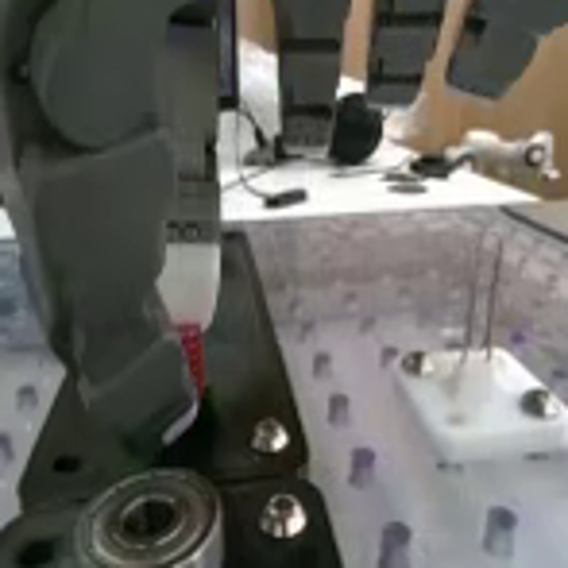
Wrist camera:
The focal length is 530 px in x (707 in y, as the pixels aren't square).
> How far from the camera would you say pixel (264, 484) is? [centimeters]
Looks like 11.9 centimeters.
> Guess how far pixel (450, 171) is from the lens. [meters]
The camera is 0.879 meters from pixel (450, 171).
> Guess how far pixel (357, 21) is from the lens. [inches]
It's roughly 105.2 inches from the lens.
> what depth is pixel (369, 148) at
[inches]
38.0 inches from the camera.
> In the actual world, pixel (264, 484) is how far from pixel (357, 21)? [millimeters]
Best guess: 2780 millimeters.
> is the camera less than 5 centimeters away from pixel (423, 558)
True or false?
false
